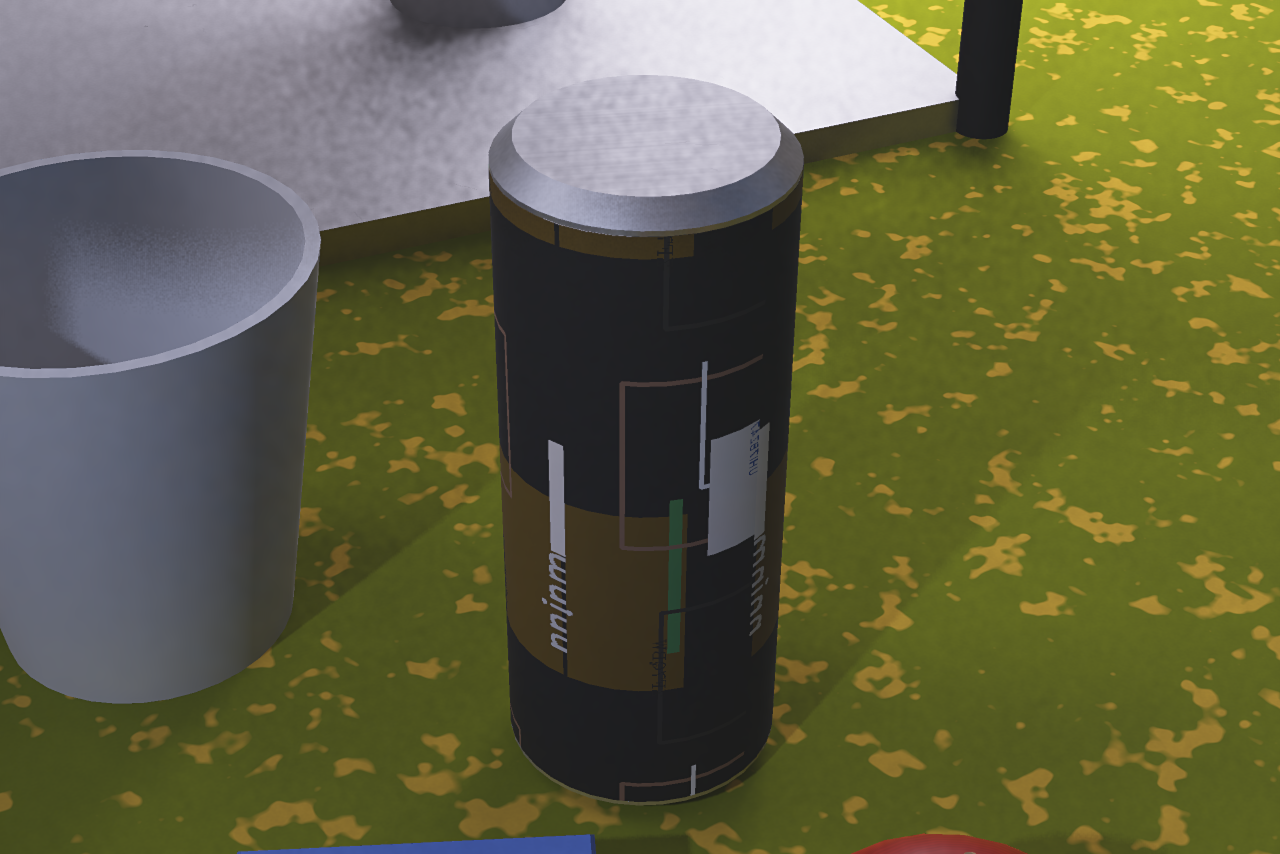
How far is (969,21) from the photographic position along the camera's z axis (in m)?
0.622

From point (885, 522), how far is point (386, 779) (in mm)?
136

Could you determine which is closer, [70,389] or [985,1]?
[70,389]

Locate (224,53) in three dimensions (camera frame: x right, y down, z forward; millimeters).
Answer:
(-133, -120, 662)

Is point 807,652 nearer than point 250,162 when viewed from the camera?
Yes

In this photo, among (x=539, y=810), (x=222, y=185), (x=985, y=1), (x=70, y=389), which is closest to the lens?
(x=70, y=389)

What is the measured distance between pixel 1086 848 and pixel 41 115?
1.288 feet

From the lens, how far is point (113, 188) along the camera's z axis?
1.434 feet

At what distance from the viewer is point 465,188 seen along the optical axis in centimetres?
58.8

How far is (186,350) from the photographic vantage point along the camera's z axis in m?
0.372

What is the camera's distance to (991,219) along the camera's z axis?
1.960ft

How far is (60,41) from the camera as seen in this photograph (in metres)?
0.669

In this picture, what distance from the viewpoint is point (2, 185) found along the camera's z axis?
0.428 m

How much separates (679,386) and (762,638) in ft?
0.223

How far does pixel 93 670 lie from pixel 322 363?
0.440ft

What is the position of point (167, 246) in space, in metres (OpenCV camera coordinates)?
(-0.101, -0.039, 0.443)

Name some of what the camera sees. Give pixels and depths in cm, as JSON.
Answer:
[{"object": "cup", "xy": [160, 444], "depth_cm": 38.1}]

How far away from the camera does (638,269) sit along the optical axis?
1.081 ft
